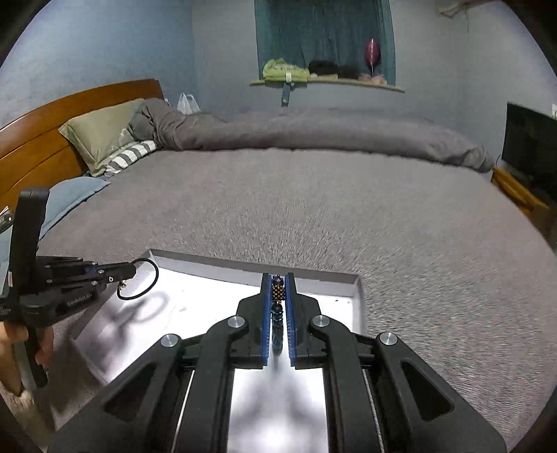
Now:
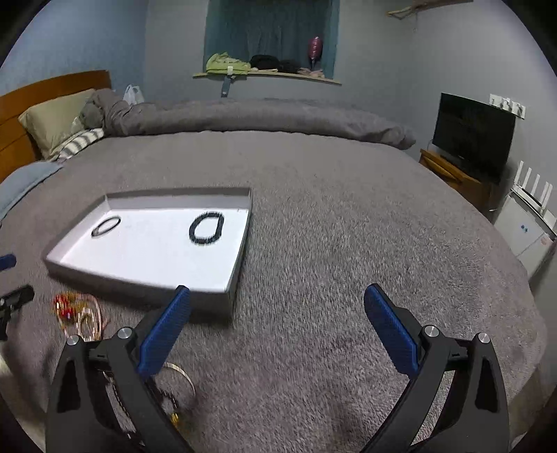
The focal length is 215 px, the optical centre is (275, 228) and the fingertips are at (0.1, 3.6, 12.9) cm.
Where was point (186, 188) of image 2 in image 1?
[264, 264]
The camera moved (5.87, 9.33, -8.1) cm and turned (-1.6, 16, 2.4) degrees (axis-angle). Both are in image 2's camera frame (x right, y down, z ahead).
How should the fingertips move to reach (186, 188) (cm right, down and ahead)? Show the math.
Same point in image 1: (264, 264)
Lens distortion: small
With the camera's turn undone = (264, 264) rotated by (1.6, -16, -2.4) degrees = (203, 261)
Disparity in y = 261 - 188 = 73 px
Pixels from centre = 261 - 228 = 33 px
Depth = (focal length * move down - pixels from centre * move ahead) / disparity = (215 * 9.33 - 33 * (-8.1)) / 73 = (2005.95 - (-267.3)) / 73 = 2273.25 / 73 = 31.1 cm
Right of the camera ~ -13.9 cm
Down from the camera ~ -6.3 cm
From the fingertips = (right, down, depth) - fingertips = (-13.9, -6.3, 31.1) - (0.1, 3.6, 12.9) = (-14.0, -9.9, 18.2) cm
Between the fingers? no
